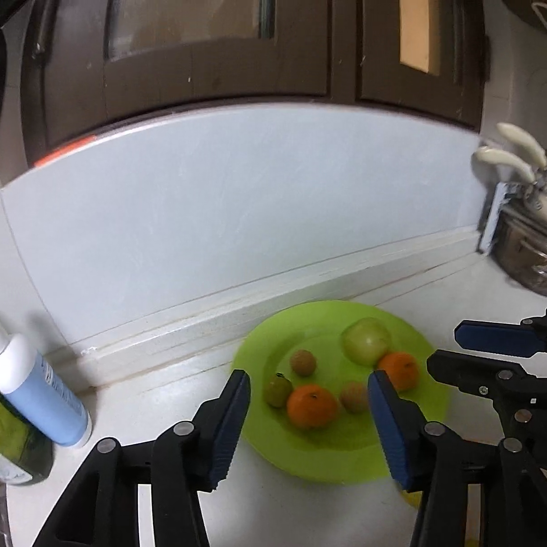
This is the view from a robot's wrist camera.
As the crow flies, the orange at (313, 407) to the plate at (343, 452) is 5 cm.
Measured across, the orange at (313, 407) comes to 4 cm.
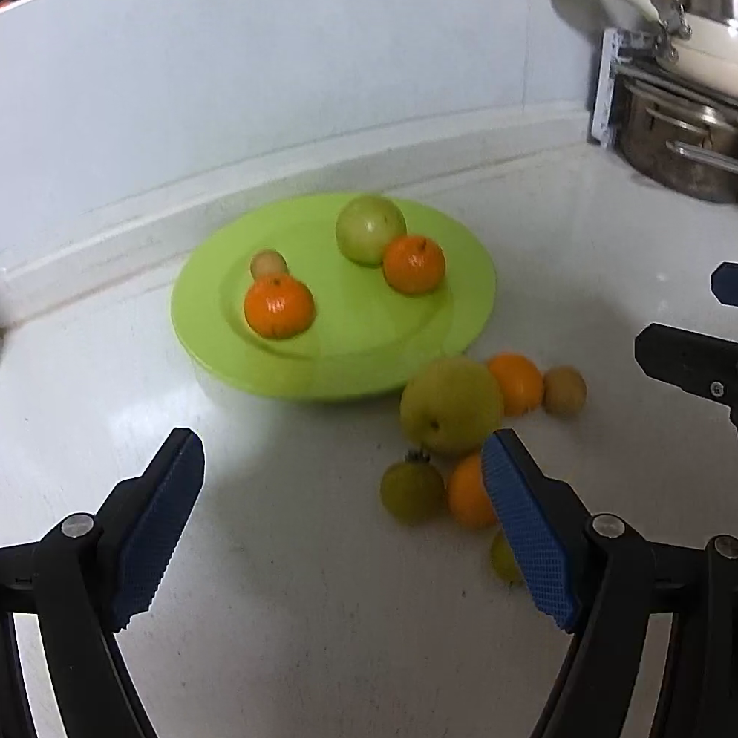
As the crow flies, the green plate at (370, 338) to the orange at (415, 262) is 6 cm.
